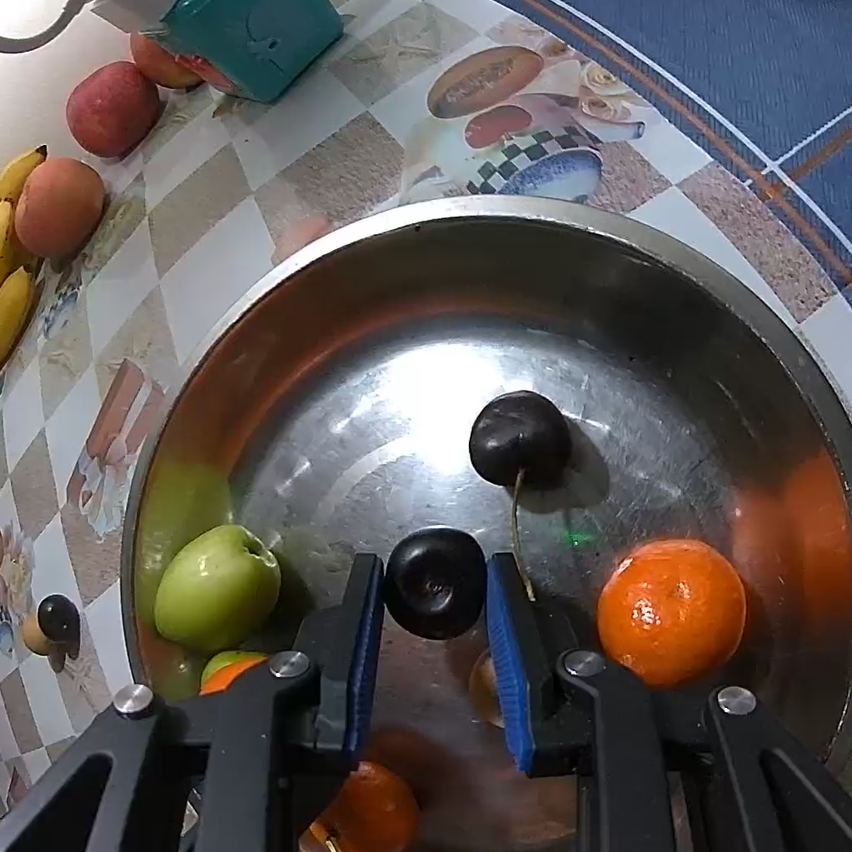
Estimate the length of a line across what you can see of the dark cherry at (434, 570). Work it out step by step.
Physical span ≈ 2.7 cm
Opposite edges: (434, 527), (434, 639)
Span in the image = 639 − 527 = 112 px
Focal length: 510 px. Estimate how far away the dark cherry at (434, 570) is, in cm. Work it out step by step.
Depth = focal length × physical span ÷ span in the image = 510 × 2.7 ÷ 112 = 12.3 cm
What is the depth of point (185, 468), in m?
0.171
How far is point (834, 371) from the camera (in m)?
0.114
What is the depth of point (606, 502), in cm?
13.6
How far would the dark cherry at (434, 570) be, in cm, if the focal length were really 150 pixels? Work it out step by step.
Depth = focal length × physical span ÷ span in the image = 150 × 2.7 ÷ 112 = 3.6 cm
